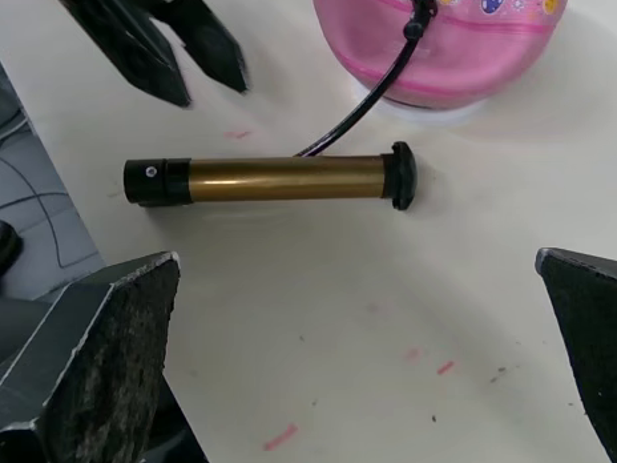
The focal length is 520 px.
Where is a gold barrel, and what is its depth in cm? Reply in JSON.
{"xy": [322, 177], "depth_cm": 33.9}
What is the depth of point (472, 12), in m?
0.34
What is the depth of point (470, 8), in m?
0.34
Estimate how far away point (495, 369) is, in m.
0.29
